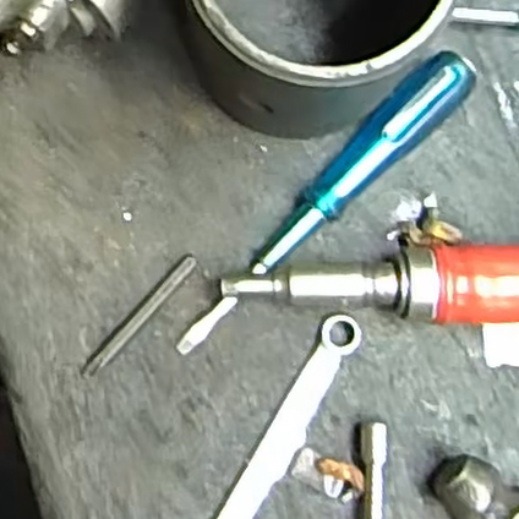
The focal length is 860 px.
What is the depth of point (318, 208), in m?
0.410
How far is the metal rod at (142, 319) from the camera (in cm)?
42.1
